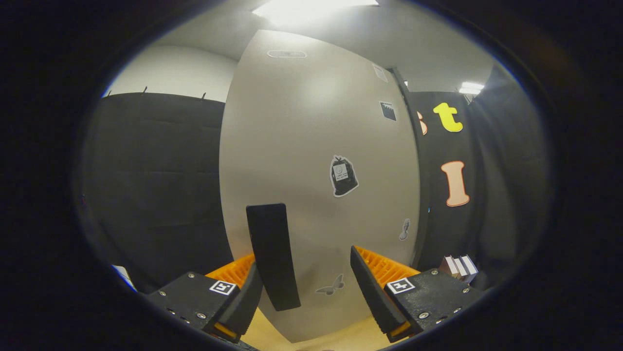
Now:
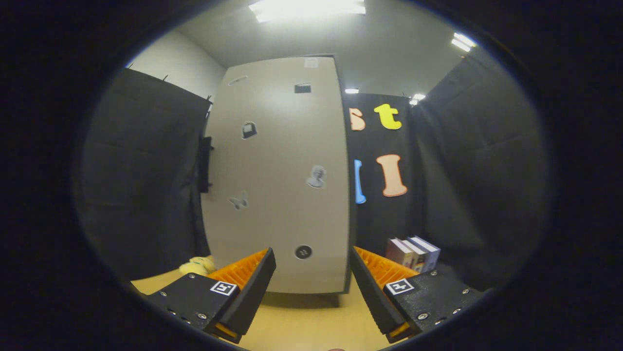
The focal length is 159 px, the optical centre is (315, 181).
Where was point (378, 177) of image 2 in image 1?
[442, 186]
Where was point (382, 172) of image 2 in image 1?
[447, 181]
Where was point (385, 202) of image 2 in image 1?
[447, 213]
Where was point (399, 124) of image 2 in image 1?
[460, 125]
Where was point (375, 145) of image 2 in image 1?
[438, 151]
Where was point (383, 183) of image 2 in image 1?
[447, 192]
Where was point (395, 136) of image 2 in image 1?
[458, 139]
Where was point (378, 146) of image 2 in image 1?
[441, 152]
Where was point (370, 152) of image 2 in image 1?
[434, 159]
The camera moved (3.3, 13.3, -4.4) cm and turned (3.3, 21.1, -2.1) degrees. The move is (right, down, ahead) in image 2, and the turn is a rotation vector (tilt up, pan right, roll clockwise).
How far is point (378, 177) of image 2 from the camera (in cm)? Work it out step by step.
Match in image 1: (442, 186)
Lens distortion: too large to triangulate
Depth by eye: about 97.2 cm
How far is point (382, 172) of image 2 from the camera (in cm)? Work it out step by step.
Match in image 1: (447, 181)
Lens distortion: too large to triangulate
Depth by eye: about 97.0 cm
